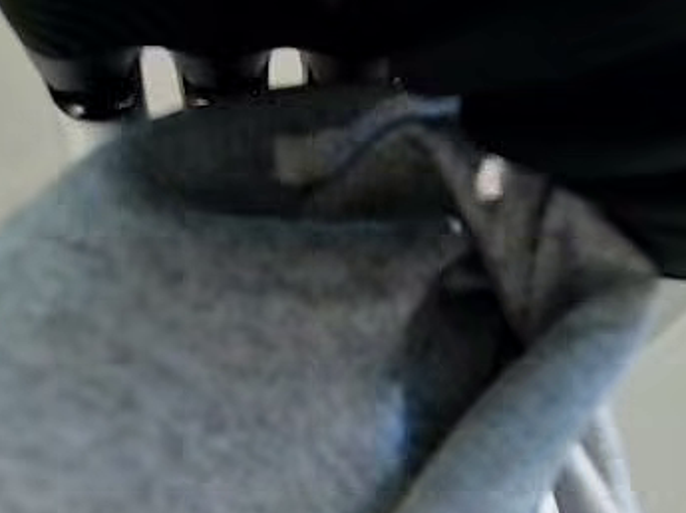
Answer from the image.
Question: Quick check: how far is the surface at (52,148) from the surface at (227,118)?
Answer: 0.130m

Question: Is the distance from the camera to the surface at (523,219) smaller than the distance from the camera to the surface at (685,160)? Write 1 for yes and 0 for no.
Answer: 0

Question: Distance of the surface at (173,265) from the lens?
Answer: 0.096m

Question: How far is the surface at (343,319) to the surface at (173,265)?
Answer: 0.027m

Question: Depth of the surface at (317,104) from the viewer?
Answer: 0.096m

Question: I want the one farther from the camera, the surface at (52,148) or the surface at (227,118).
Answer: the surface at (52,148)

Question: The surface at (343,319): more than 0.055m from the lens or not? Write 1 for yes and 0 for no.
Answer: 1

